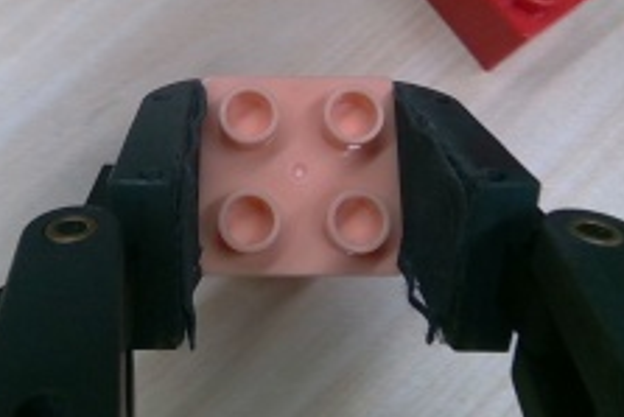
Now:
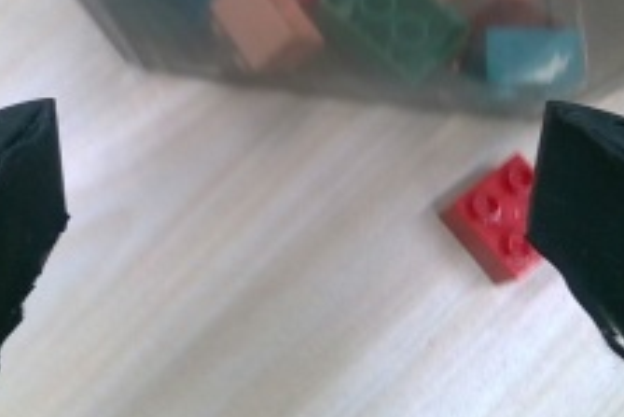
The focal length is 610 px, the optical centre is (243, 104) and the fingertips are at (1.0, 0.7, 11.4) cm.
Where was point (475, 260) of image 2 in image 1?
[455, 33]
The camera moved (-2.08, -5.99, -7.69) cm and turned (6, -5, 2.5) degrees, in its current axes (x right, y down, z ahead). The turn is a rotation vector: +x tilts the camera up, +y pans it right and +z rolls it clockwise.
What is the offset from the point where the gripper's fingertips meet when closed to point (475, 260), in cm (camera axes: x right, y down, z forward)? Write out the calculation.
In image 1: (455, 33)
Lens distortion: small
With the camera's turn undone = (455, 33) rotated by (-6, 5, -2.5) degrees = (513, 85)
Shift in y = 85 − 260 = -175 px
Pixels from centre = 85 − 104 = -19 px
Depth = (focal length × move down − pixels from centre × move ahead) ÷ shift = (610 × (-5.99) − (-19) × (-7.69)) ÷ (-175) = (-3653.9 − 146.11) ÷ (-175) = -3800.01 ÷ (-175) = 21.7 cm
Right of the camera = (x − centre x) × depth ÷ focal length = (475 − 243) × 21.7 ÷ 610 = 8.3 cm
Down from the camera = (y − centre y) × depth ÷ focal length = (260 − 104) × 21.7 ÷ 610 = 5.5 cm
Offset = (right, down, depth) − fingertips = (8.3, 5.5, 21.7) − (1.0, 0.7, 11.4) = (7.3, 4.8, 10.3) cm
Would closing now pinch that exact spot? no
